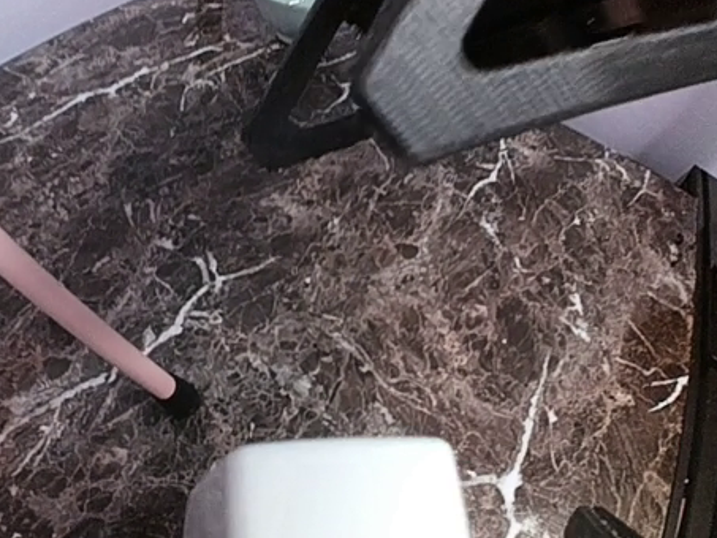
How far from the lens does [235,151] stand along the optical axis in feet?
1.40

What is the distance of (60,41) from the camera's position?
0.50 m

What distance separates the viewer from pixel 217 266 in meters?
0.35

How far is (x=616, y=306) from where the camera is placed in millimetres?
394

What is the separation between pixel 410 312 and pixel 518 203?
0.16 metres

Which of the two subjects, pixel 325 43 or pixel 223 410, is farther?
pixel 223 410

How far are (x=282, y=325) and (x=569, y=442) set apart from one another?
0.19m

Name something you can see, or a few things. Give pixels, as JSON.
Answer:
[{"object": "light-grey metronome", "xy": [325, 515]}]

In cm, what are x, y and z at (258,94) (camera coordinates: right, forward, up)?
(-9.2, 48.4, 16.3)

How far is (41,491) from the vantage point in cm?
23.2

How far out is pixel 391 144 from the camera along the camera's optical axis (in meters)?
0.07

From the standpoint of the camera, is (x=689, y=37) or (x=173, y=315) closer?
(x=689, y=37)

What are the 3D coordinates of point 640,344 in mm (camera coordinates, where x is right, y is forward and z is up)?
(214, 373, -57)

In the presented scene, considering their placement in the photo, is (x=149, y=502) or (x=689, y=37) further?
(x=149, y=502)

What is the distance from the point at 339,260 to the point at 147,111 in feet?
0.75

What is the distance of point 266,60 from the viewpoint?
529 mm

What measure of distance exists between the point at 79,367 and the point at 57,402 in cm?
2.5

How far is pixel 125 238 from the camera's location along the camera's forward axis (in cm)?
34.9
